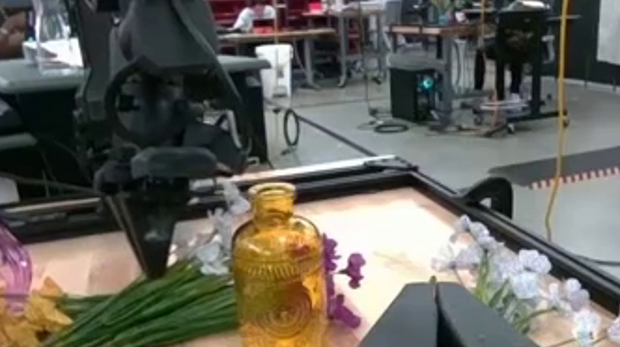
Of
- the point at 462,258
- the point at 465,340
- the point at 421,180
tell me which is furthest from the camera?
the point at 421,180

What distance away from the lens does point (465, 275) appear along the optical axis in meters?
0.503

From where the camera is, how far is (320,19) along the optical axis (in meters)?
5.730

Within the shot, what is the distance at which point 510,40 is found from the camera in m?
4.986

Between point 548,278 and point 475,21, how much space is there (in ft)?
16.104

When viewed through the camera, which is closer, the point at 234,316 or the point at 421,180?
the point at 234,316

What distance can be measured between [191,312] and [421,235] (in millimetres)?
274

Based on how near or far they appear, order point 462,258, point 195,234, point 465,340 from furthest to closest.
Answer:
point 195,234 → point 462,258 → point 465,340

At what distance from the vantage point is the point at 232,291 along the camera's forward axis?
0.517 metres

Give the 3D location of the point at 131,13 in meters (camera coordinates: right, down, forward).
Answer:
(-0.123, -0.111, 0.444)

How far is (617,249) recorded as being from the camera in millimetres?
2679

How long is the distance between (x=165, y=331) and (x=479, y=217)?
360 millimetres

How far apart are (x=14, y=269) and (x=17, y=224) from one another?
0.173 m

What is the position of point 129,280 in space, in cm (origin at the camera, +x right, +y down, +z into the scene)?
(-16.8, 10.2, 58.6)

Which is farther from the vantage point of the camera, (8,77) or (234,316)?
(8,77)

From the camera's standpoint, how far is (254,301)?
412 mm

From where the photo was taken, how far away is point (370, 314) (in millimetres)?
490

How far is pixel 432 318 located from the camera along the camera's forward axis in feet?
0.280

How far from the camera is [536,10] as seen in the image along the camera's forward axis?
4.798m

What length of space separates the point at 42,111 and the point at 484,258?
2.877ft

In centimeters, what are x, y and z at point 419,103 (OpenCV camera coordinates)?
(95.5, -59.9, 518.5)

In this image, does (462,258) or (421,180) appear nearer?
(462,258)

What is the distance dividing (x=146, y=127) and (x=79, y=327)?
0.161 m
